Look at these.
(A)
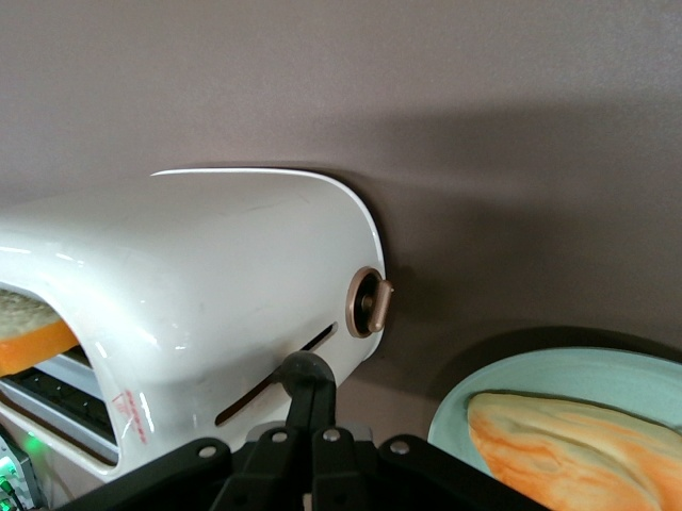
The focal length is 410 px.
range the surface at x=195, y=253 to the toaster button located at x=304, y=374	6.2 centimetres
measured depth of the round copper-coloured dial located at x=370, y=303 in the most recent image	22.5 centimetres
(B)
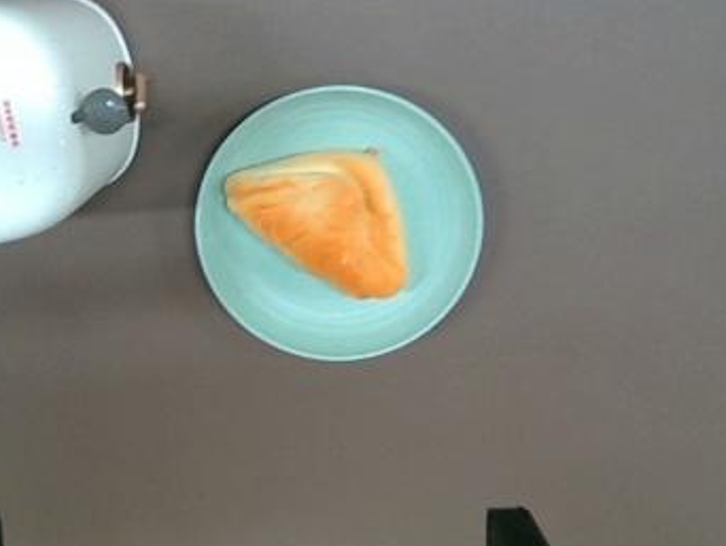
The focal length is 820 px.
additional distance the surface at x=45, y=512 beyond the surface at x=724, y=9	10.7 centimetres
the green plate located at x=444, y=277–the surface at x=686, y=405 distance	22.2 centimetres
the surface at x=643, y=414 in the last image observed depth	65.7 centimetres
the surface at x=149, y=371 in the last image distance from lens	62.5 centimetres
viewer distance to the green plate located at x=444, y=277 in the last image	59.7 centimetres
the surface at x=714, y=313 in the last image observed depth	63.0 centimetres
